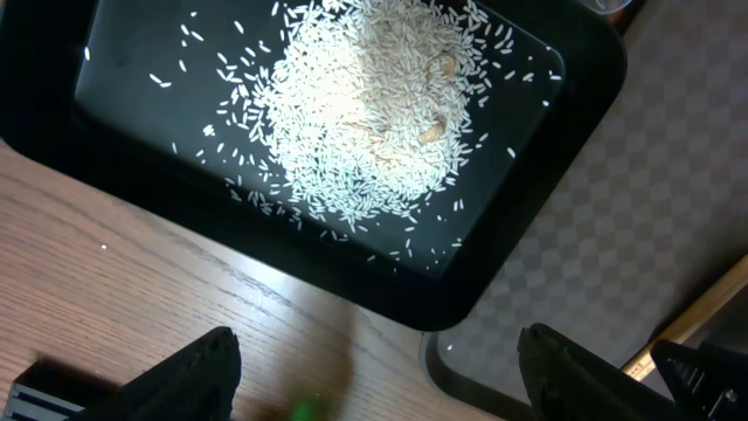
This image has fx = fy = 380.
Query: How much does the wrist need to advance for the fingertips to be even with the black tray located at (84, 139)? Use a full sentence.
Result: The axial distance from the jaws to the black tray is 145 mm.
Query: Alignment to the black tray, two components please: lateral and vertical. Use a full sentence.
Result: Before approaching the black tray, the arm must first move 171 mm to the left and 13 mm up.
